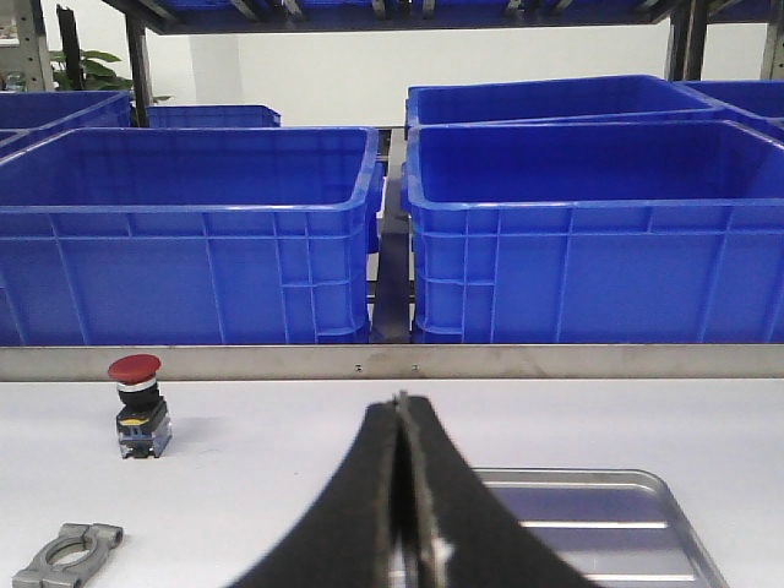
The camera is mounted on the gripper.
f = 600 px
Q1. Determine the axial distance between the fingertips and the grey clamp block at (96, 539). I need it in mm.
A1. It's 201 mm.

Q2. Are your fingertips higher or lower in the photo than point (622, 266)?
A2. In the photo, the fingertips appear lower than point (622, 266).

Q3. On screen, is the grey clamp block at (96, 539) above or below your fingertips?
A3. The grey clamp block at (96, 539) appears below the fingertips in the photo.

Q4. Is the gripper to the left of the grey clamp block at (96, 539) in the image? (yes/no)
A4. No.

